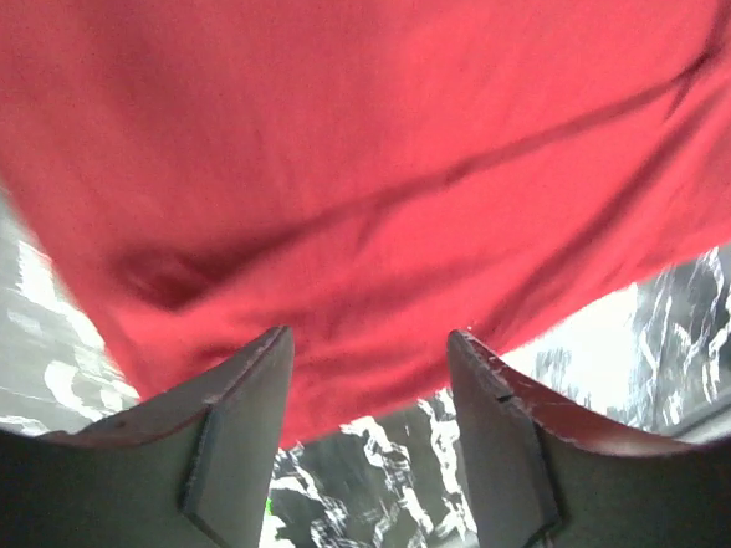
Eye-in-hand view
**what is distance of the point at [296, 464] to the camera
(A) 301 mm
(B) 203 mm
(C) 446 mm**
(A) 301 mm

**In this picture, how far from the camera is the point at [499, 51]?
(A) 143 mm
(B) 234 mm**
(B) 234 mm

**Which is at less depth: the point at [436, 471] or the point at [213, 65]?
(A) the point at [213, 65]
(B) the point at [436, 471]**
(A) the point at [213, 65]

